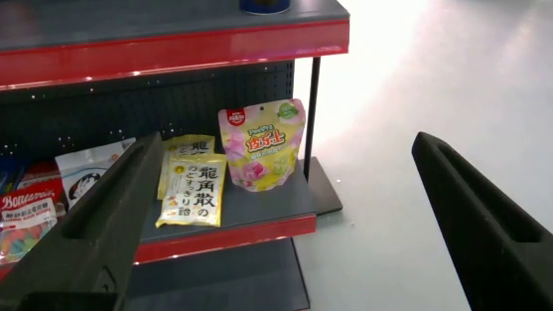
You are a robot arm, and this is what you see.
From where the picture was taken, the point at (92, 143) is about 82 centimeters away.
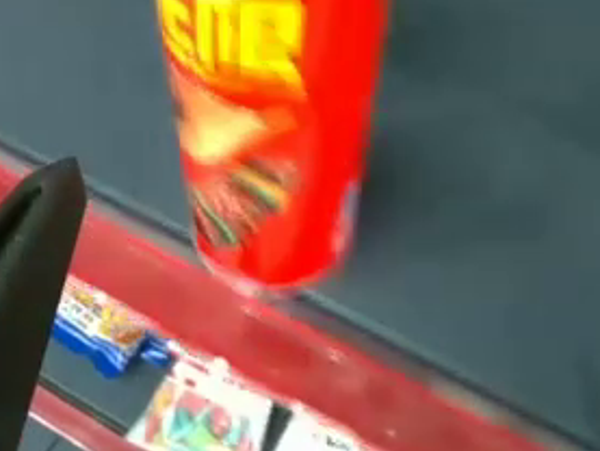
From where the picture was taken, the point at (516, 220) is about 30 centimeters away.
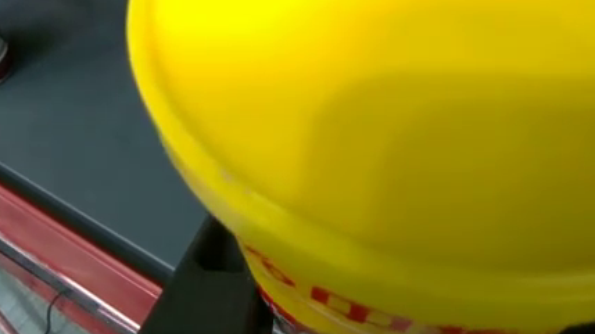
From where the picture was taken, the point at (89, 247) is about 26 centimeters away.
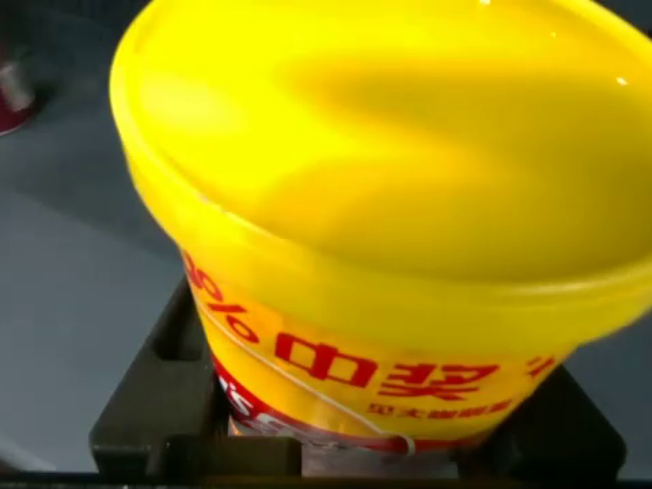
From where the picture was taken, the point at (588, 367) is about 28 centimeters away.
